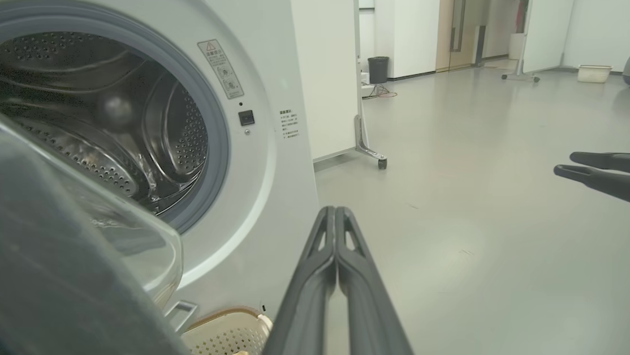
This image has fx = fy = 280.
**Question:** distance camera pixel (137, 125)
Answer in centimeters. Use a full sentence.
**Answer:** From the lens, pixel (137, 125) is about 61.0 centimeters away.

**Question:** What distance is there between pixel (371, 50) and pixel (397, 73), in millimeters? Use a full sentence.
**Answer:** The actual distance between pixel (371, 50) and pixel (397, 73) is close to 512 millimeters.

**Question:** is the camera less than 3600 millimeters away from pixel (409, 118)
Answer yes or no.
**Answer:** Yes

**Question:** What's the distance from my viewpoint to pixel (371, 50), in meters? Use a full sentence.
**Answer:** From the viewpoint of this photo, pixel (371, 50) is 3.497 meters away.

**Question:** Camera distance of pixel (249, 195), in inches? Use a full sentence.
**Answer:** The camera sees pixel (249, 195) at a depth of 18.6 inches.

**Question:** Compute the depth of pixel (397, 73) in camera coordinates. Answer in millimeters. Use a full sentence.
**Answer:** Seen from the camera, pixel (397, 73) lies at a depth of 3271 millimeters.

